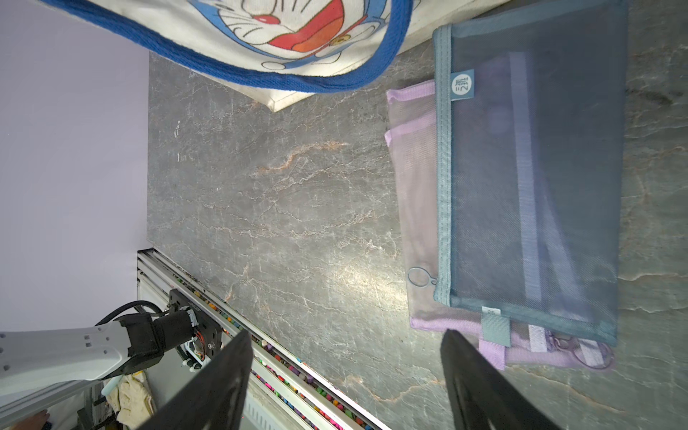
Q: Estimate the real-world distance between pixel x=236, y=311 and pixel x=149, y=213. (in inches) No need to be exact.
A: About 15 inches, straight-line.
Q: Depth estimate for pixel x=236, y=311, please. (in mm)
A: Depth: 441 millimeters.
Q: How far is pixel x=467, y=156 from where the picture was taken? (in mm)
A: The camera is 219 millimeters from pixel x=467, y=156.
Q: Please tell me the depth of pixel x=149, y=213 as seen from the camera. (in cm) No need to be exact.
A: The depth is 62 centimeters.
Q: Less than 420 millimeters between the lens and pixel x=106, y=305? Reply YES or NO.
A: NO.
